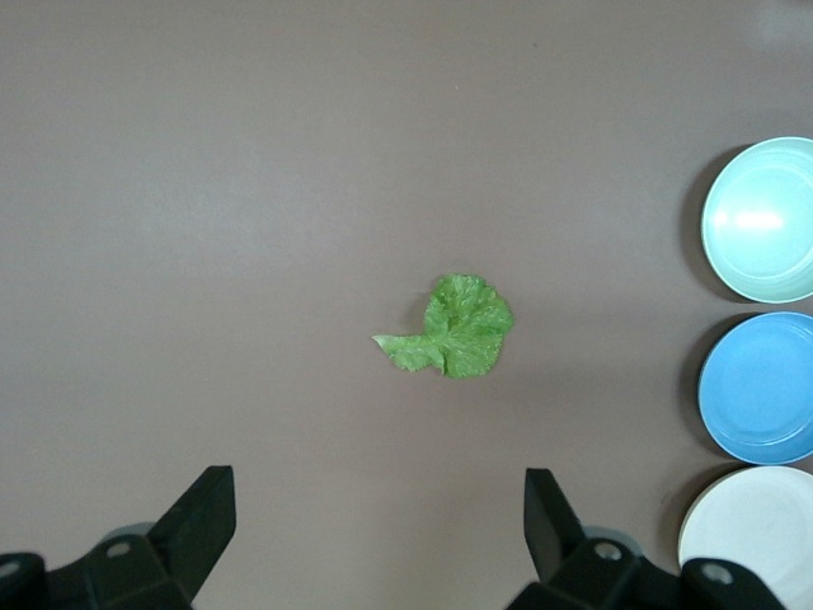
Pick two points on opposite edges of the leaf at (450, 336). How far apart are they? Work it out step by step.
Real size ≈ 14.2 cm
Edge pixels: (412, 370), (498, 295)
Apparent size = √((498 − 412)² + (370 − 295)²) = 114 px
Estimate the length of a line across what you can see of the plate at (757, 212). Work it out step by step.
Real size ≈ 18.8 cm
Edge pixels: (757, 145), (757, 300)
Apparent size = 300 − 145 = 155 px
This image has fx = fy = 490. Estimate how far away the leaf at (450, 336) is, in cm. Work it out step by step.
Distance from the camera = focal length × real size ÷ apparent size = 490 × 14.2 ÷ 114 = 61.0 cm
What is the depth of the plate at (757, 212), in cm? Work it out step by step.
Distance from the camera = focal length × real size ÷ apparent size = 490 × 18.8 ÷ 155 = 59.4 cm
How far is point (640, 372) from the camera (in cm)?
63.2
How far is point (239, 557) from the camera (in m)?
0.64
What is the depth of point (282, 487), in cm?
63.5
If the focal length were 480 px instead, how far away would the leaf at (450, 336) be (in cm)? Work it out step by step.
Distance from the camera = focal length × real size ÷ apparent size = 480 × 14.2 ÷ 114 = 59.8 cm
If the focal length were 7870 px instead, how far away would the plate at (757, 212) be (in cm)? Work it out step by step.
Distance from the camera = focal length × real size ÷ apparent size = 7870 × 18.8 ÷ 155 = 954.6 cm
